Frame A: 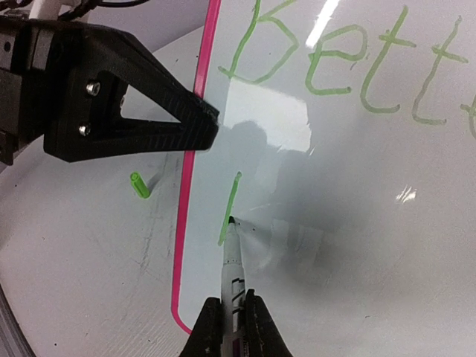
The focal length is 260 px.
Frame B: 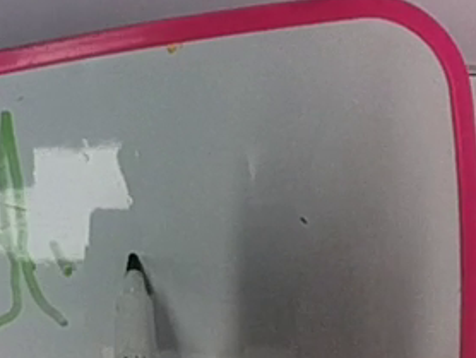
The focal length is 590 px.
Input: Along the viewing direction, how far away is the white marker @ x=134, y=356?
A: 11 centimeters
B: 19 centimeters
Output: A
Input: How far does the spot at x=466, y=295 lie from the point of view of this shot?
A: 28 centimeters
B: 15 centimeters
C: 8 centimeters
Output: B
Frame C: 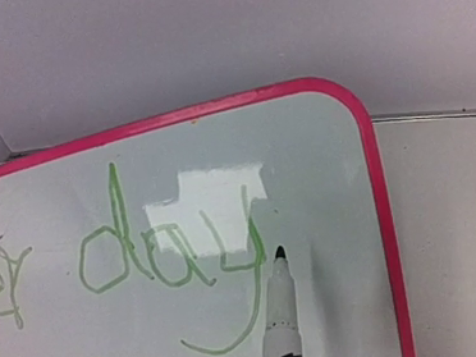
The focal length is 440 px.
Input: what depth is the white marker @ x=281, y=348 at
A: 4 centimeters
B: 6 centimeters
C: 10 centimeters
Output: C
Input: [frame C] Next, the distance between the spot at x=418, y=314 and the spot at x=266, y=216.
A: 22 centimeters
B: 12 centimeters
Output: A
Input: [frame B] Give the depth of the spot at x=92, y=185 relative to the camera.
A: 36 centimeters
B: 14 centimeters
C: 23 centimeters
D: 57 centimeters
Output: B
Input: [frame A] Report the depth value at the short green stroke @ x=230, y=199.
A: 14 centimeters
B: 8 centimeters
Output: A
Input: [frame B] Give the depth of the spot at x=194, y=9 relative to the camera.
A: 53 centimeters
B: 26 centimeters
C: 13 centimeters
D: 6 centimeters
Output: A
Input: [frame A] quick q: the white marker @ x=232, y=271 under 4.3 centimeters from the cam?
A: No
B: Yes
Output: A
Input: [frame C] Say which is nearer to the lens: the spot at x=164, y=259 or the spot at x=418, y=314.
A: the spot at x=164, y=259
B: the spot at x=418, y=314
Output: A
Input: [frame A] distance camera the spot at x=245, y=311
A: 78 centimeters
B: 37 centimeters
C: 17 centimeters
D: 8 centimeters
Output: D
